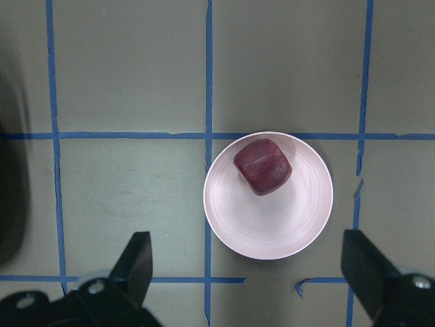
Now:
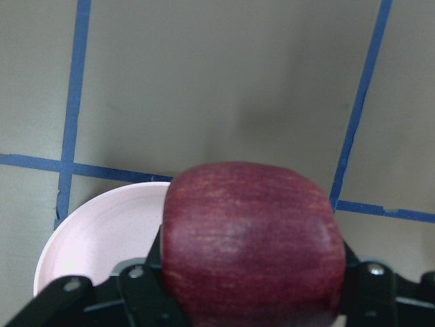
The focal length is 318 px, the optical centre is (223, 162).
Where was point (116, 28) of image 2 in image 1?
[226, 58]
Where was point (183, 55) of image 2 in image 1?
[261, 65]
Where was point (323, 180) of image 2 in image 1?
[353, 122]
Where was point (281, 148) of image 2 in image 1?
[324, 106]
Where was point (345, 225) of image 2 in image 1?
[373, 148]
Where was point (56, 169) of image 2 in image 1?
[203, 137]
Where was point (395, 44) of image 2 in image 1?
[382, 35]
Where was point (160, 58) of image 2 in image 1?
[250, 69]
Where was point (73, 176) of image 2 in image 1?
[212, 139]
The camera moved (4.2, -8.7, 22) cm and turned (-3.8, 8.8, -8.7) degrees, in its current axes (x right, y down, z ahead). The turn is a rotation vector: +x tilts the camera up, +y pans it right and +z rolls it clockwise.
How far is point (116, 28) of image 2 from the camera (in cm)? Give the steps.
Match in image 1: (226, 58)
Lens distortion: small
Corrected for the turn = (226, 58) rotated by (3.8, -8.8, 8.7) degrees = (194, 31)
Shift in x = 194 - 116 = 78 px
Pixels from centre = 194 - 223 = -29 px
Depth = (focal length * move right - pixels from centre * move ahead) / shift = (318 * 4.2 - (-29) * 22) / 78 = (1335.6 - (-638)) / 78 = 1973.6 / 78 = 25.3 cm
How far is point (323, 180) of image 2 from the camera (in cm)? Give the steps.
Match in image 1: (353, 122)
Lens distortion: small
Corrected for the turn = (353, 122) rotated by (3.8, -8.8, 8.7) degrees = (306, 119)
Shift in y = 119 - 180 = -61 px
Pixels from centre = 119 - 162 = -43 px
Depth = (focal length * move down - pixels from centre * move ahead) / shift = (318 * (-8.7) - (-43) * 22) / (-61) = (-2766.6 - (-946)) / (-61) = -1820.6 / (-61) = 29.8 cm
